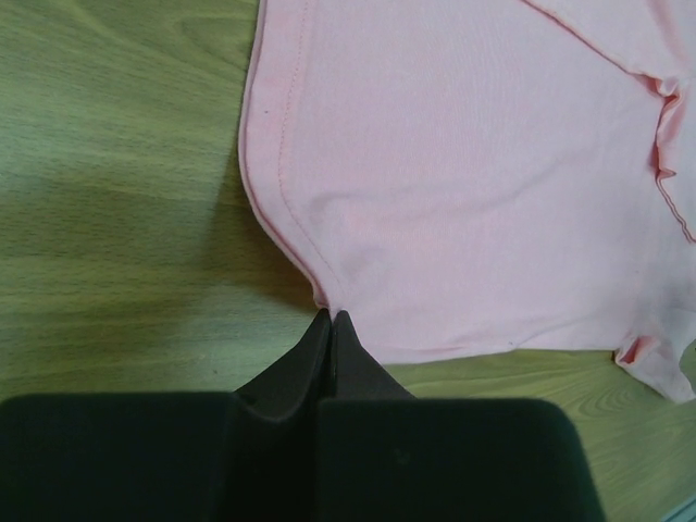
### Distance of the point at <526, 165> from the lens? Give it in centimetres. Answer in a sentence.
In camera coordinates, the point at <526, 165> has a depth of 28.5 centimetres.

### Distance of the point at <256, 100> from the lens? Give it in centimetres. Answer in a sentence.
In camera coordinates, the point at <256, 100> has a depth of 17.7 centimetres.

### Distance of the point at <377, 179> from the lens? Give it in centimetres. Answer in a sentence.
In camera coordinates, the point at <377, 179> has a depth of 21.7 centimetres.

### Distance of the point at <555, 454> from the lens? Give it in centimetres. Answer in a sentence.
In camera coordinates, the point at <555, 454> has a depth of 3.1 centimetres.

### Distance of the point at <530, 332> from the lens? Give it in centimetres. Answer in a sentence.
In camera coordinates, the point at <530, 332> has a depth of 31.4 centimetres.

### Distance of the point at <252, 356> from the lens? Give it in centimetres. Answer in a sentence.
In camera coordinates, the point at <252, 356> has a depth of 19.5 centimetres.

